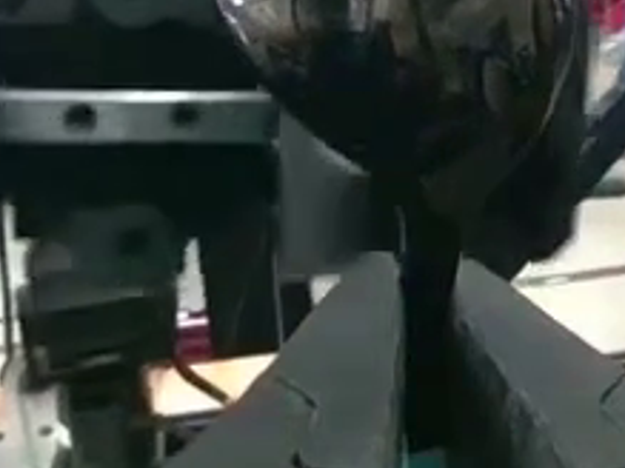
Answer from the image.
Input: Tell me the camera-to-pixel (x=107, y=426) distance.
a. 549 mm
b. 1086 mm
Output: a
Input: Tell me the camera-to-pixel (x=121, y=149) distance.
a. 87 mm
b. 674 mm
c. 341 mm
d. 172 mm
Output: d
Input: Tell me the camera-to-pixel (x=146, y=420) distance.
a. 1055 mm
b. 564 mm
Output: b
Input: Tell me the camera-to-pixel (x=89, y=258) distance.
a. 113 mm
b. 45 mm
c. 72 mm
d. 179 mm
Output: d
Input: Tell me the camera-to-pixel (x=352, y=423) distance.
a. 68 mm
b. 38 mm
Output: a
